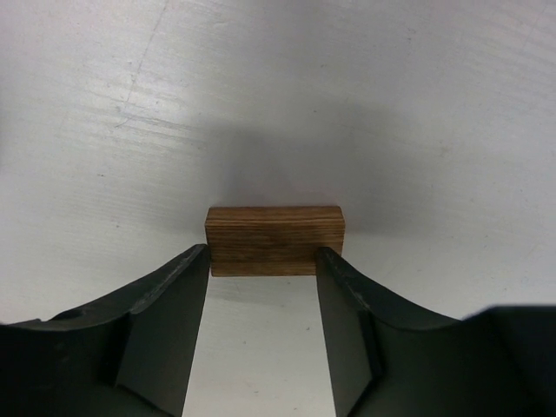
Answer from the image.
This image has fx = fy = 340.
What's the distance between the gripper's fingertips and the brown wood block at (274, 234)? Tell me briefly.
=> It's 1.1 cm.
